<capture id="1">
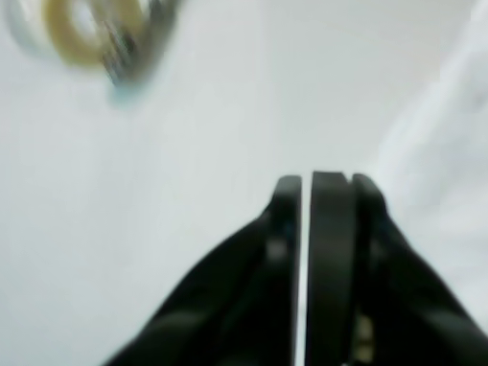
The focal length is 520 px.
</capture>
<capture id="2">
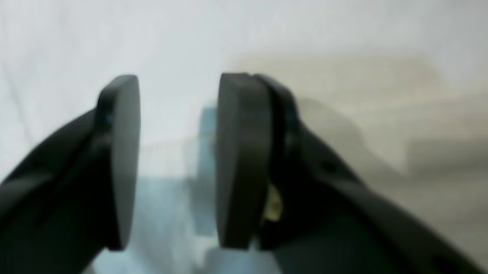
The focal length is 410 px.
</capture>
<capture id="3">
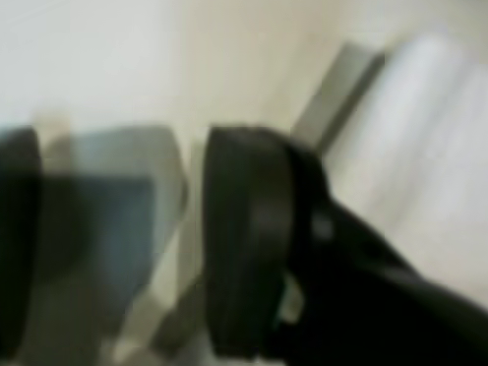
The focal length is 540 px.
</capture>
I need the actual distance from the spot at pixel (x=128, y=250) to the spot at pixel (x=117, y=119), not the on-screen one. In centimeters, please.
about 3.3 centimeters
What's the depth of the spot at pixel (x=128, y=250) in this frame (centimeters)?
about 13.0 centimeters
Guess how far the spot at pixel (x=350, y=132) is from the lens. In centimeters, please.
about 14.9 centimeters
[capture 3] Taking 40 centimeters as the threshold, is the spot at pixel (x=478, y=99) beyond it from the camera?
no
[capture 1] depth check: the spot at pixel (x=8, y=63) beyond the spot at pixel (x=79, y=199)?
yes
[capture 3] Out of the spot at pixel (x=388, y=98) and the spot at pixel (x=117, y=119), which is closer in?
the spot at pixel (x=117, y=119)
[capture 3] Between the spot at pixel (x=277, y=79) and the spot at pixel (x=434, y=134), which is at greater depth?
the spot at pixel (x=434, y=134)
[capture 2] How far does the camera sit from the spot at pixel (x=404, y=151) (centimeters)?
about 14.9 centimeters
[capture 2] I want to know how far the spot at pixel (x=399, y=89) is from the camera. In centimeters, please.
about 14.7 centimeters
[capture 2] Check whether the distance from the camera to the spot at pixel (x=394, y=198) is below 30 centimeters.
yes
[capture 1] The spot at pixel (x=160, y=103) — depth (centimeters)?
about 29.7 centimeters
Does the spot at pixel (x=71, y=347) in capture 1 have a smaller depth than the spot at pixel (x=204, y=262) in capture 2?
no
